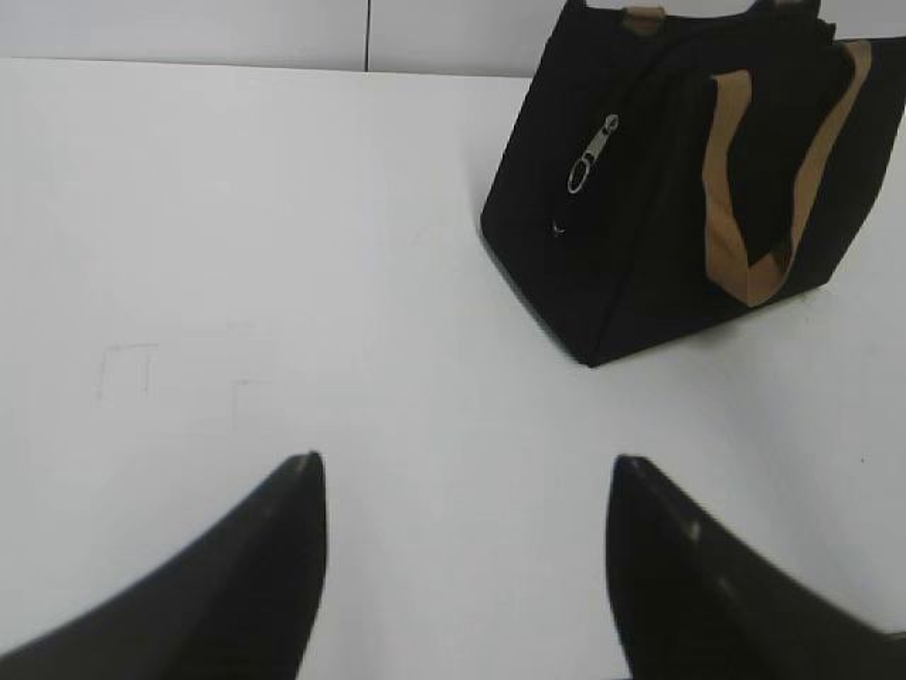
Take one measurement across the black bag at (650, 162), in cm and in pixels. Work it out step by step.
Real size ≈ 24.4 cm
Edges: (520, 111), (851, 242)
Size in pixels = √((851 − 520)² + (242 − 111)²) = 356 px
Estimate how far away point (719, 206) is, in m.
0.375
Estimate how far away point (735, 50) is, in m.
0.333
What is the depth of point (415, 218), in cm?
55.7
